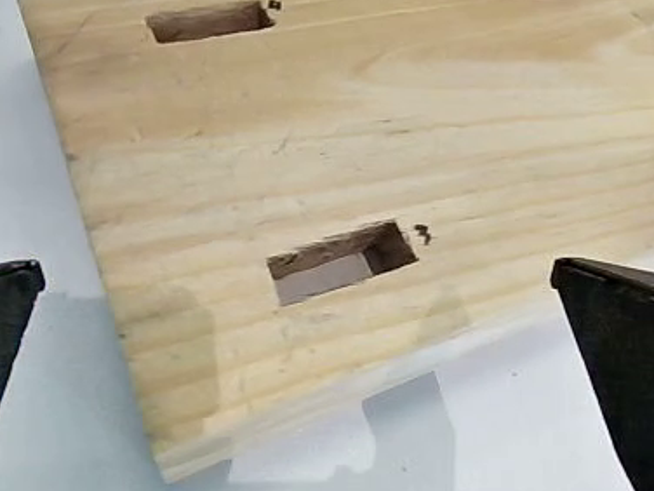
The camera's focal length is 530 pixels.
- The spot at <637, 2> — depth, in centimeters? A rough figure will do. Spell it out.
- twenty-one centimetres
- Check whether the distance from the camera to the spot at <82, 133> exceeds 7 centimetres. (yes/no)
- yes
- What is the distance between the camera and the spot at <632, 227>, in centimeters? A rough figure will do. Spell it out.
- fifteen centimetres
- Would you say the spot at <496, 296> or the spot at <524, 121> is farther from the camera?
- the spot at <524, 121>
